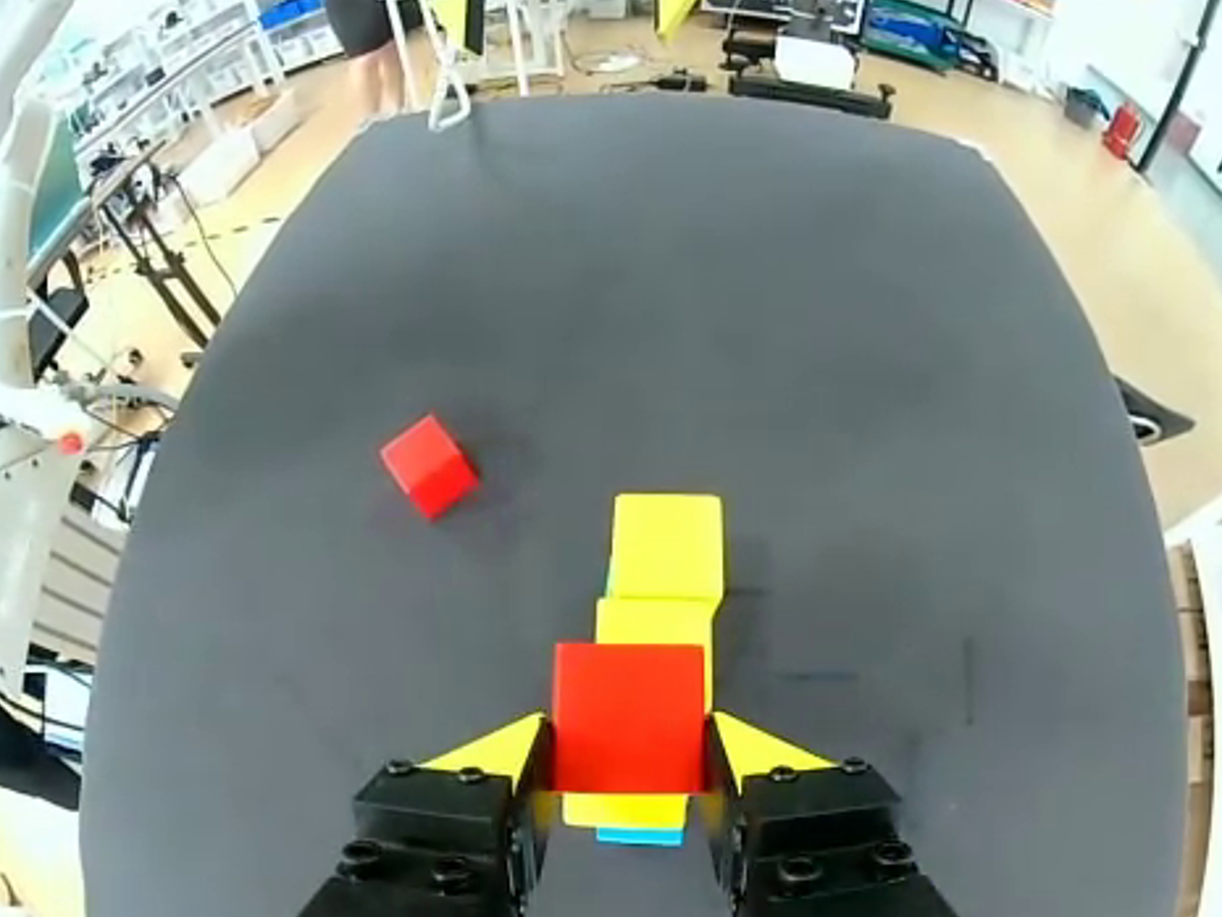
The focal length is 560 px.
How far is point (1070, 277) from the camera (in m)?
1.446
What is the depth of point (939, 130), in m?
1.833
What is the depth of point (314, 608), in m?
0.232
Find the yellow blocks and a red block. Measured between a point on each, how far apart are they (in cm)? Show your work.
Yellow blocks: pixel (666, 545), depth ≈ 16.8 cm
Red block: pixel (629, 713), depth ≈ 10.9 cm
Difference in the image plane ≈ 3.3 cm
Depth difference = 16.8 - 10.9 = 5.9 cm
Distance = sqrt(difference in the image plane^2 + depth difference^2) = sqrt(3.3^2 + 5.9^2) = 6.8 cm
